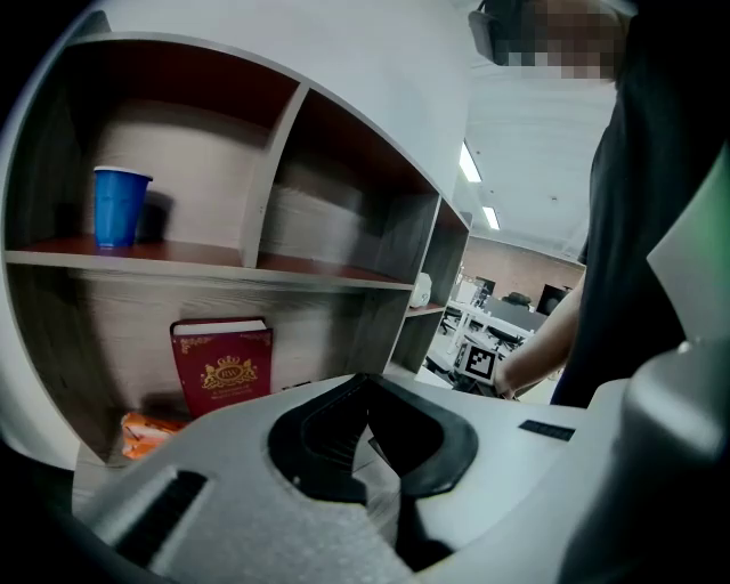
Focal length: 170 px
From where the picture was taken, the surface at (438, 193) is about 318 millimetres away.
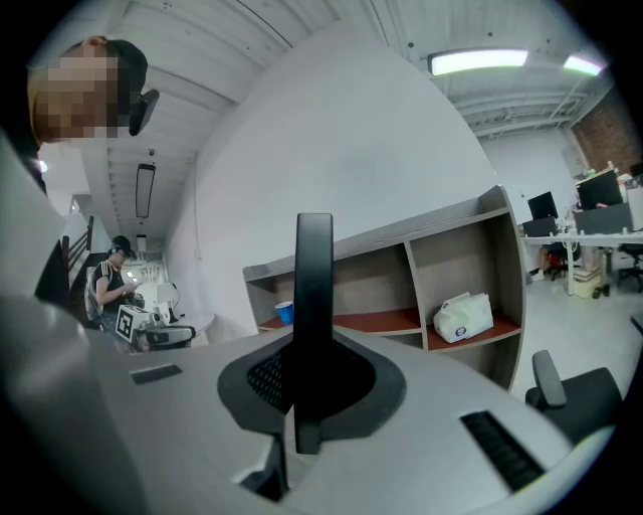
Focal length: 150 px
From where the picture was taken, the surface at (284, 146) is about 643 millimetres away.
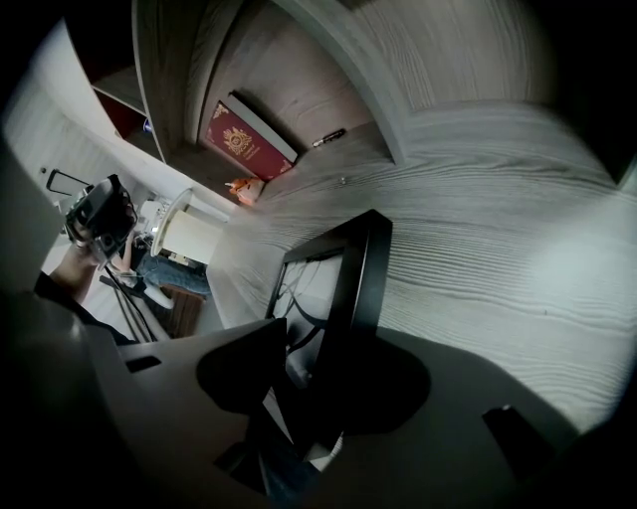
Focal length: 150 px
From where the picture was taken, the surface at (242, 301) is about 256 millimetres away.
